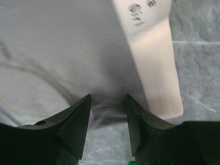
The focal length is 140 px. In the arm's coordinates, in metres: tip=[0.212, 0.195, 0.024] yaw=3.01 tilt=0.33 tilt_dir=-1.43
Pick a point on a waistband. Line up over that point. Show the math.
Waistband: at (154, 69)
Going straight down, the gripper lands at: (108, 92)
Gap right in the picture ≈ 0.047 m
Gap up in the picture ≈ 0.033 m
Picture right, in the arm's axes = (cos(yaw), sin(yaw)) = (cos(3.01), sin(3.01)) = (-0.991, 0.131)
Picture up, in the arm's axes = (-sin(yaw), cos(yaw)) = (-0.131, -0.991)
Move = gap right * picture right + gap up * picture up = 0.047 * (-0.991, 0.131) + 0.033 * (-0.131, -0.991) = (-0.051, -0.027) m
Target = tip + move = (0.212, 0.195) + (-0.051, -0.027) = (0.161, 0.168) m
Length of the move = sqrt((-0.051)^2 + (-0.027)^2) = 0.058 m
Lined up before the move (within 0.02 m)? 0.058 >= 0.02, so no
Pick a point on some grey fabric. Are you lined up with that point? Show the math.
Grey fabric: at (68, 51)
Going straight down, the gripper lands at: (108, 92)
Gap right in the picture ≈ -0.040 m
Gap up in the picture ≈ 0.049 m
Picture right, in the arm's axes = (cos(yaw), sin(yaw)) = (cos(3.01), sin(3.01)) = (-0.991, 0.131)
Picture up, in the arm's axes = (-sin(yaw), cos(yaw)) = (-0.131, -0.991)
Move = gap right * picture right + gap up * picture up = -0.040 * (-0.991, 0.131) + 0.049 * (-0.131, -0.991) = (0.033, -0.054) m
Target = tip + move = (0.212, 0.195) + (0.033, -0.054) = (0.245, 0.141) m
Length of the move = sqrt(0.033^2 + (-0.054)^2) = 0.063 m
Lined up (within 0.02 m)? 0.063 >= 0.02, so no
